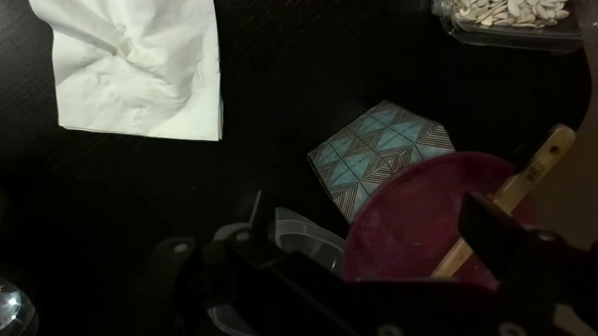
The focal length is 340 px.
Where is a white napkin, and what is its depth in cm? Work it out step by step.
Pixel: (136, 52)
Edge pixels: (54, 70), (219, 70)
Span in the image = 219 - 54 = 165 px
True span ≈ 15.6 cm
Distance from the camera = focal length * true span / span in the image = 340 * 15.6 / 165 = 32.1 cm
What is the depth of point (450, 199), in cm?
30.7
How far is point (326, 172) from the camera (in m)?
0.345
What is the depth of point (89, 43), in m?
0.328
